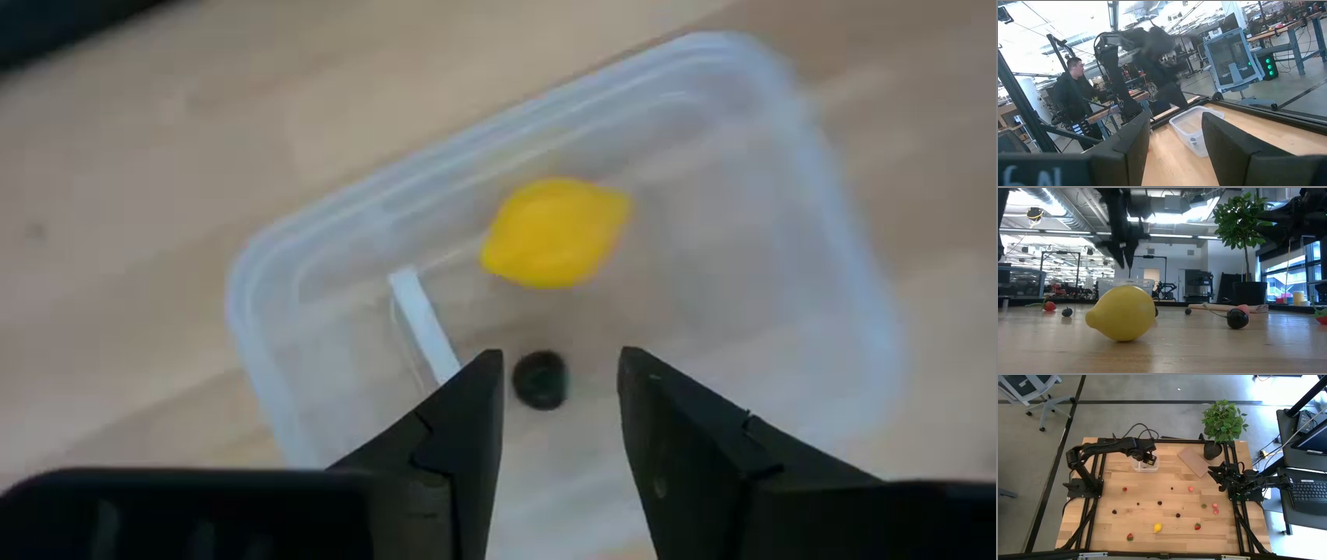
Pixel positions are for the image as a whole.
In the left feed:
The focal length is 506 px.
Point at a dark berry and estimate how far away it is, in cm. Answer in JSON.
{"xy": [540, 380], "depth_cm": 21.9}
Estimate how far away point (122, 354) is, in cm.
22.6
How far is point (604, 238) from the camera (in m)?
0.207
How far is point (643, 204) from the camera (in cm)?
22.6
